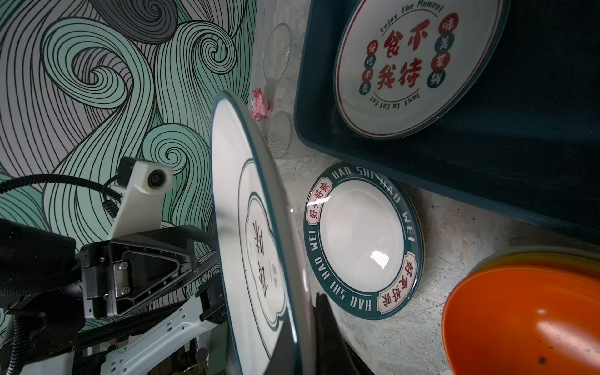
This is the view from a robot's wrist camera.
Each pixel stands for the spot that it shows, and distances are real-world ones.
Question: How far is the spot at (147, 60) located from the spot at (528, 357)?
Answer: 774 millimeters

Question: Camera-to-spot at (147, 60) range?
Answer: 520 millimeters

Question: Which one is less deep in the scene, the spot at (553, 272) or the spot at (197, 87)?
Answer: the spot at (553, 272)

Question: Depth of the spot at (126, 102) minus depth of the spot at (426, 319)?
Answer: 271 millimeters

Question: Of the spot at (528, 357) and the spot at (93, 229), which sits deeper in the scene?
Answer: the spot at (93, 229)

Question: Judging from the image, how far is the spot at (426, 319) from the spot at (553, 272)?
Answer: 174 millimeters

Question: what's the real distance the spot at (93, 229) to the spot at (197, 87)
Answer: 432 millimeters

